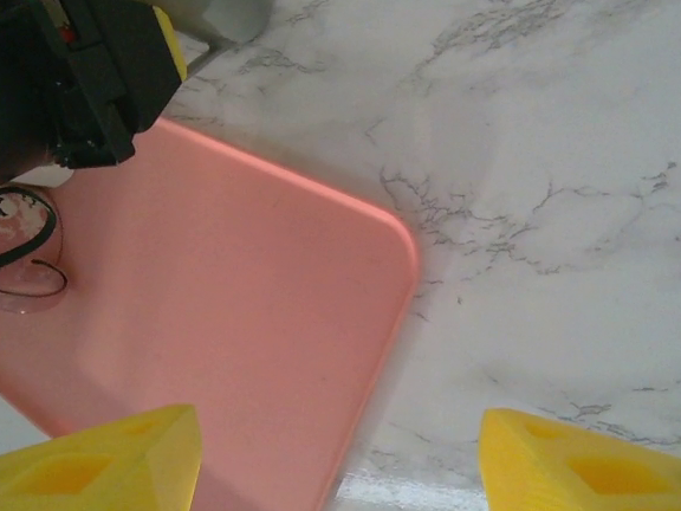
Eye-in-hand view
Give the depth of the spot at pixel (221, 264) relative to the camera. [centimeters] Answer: 31.7 cm
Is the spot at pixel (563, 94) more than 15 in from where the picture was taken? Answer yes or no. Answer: no
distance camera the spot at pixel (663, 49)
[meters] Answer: 0.223 m
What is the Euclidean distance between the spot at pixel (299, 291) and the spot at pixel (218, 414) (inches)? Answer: 4.2 in
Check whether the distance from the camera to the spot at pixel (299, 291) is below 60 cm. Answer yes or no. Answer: yes
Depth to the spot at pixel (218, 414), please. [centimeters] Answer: 31.9 cm
